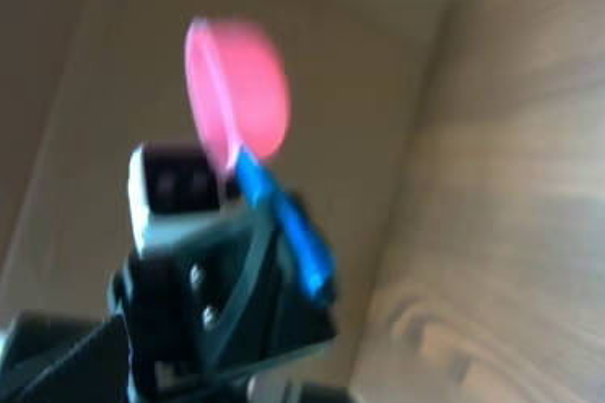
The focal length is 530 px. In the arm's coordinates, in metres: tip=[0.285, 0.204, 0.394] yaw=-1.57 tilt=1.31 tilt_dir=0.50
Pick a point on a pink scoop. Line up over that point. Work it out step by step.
Pink scoop: pixel (235, 70)
Spot straight below the gripper: right of the image
Error right in the image ≈ -0.095 m
Error up in the image ≈ 0.135 m
Image right, in the arm's axes = (cos(yaw), sin(yaw)) = (cos(-1.57), sin(-1.57)) = (0.001, -1.000)
Image up, in the arm's axes = (-sin(yaw), cos(yaw)) = (1.000, 0.001)
Move = error right × image right + error up × image up = -0.095 × (0.001, -1.000) + 0.135 × (1.000, 0.001) = (0.135, 0.095) m
Goal = tip + move = (0.285, 0.204) + (0.135, 0.095) = (0.420, 0.299) m
Length of the move = √(0.135² + 0.095²) = 0.165 m
Lined up before the move (within 0.02 m)? 0.165 ≥ 0.02, so no
